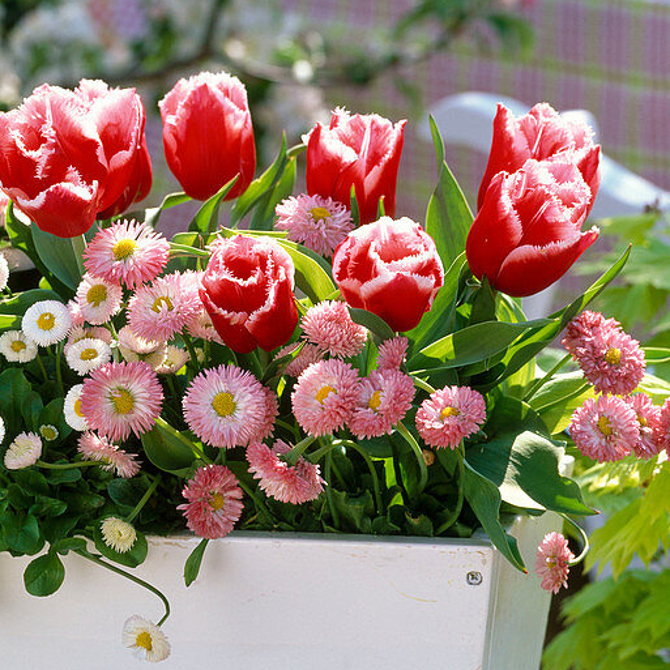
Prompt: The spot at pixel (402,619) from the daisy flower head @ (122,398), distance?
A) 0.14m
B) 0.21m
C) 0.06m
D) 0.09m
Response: B)

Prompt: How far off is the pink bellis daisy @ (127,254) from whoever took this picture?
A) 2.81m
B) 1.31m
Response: B)

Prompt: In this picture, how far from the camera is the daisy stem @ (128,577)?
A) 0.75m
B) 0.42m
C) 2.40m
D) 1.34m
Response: D)

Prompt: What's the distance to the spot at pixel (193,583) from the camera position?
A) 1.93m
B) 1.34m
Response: B)

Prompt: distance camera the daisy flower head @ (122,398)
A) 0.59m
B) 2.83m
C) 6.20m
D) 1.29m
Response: D)

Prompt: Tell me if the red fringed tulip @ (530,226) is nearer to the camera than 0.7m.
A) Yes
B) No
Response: B)

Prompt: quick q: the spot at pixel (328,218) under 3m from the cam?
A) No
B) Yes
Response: B)

